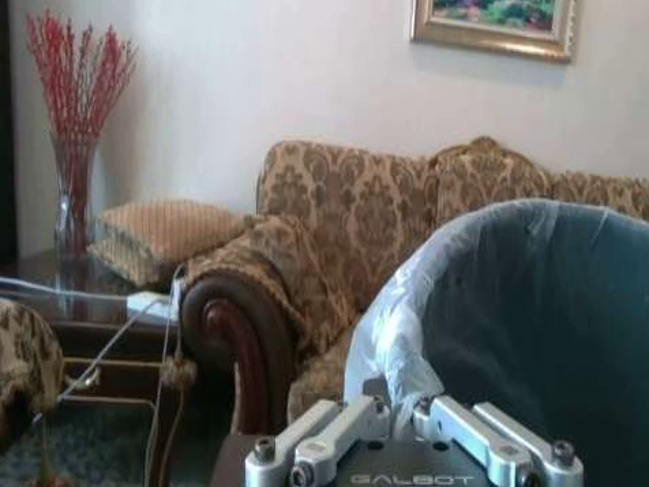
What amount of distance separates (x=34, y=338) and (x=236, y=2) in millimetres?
1510

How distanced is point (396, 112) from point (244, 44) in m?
0.741

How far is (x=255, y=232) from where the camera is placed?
1.444 metres

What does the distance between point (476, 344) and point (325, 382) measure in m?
1.069

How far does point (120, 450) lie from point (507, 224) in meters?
1.659

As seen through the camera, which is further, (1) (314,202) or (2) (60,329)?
(1) (314,202)

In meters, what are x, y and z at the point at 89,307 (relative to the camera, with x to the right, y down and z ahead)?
(-0.725, 0.149, 1.470)

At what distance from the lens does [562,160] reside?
210.6 cm

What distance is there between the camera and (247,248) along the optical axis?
4.766ft

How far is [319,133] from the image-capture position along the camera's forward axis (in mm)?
2124

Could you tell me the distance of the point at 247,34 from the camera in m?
2.091

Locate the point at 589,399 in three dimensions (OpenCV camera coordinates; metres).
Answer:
(0.159, 0.070, 0.248)

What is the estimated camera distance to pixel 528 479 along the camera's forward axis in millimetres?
121

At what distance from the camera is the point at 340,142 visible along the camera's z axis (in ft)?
6.980

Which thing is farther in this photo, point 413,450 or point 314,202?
point 314,202

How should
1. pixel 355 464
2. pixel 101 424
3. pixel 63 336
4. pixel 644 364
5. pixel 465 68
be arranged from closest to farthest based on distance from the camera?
1. pixel 355 464
2. pixel 644 364
3. pixel 63 336
4. pixel 101 424
5. pixel 465 68

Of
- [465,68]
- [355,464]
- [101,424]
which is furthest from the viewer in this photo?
[465,68]

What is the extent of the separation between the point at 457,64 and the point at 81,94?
1667mm

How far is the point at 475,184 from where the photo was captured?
186.4 centimetres

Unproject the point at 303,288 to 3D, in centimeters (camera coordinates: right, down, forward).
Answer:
(-6.1, 10.5, 142.4)

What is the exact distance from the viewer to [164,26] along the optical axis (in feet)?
6.880

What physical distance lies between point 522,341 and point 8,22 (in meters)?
2.465

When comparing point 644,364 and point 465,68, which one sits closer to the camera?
point 644,364
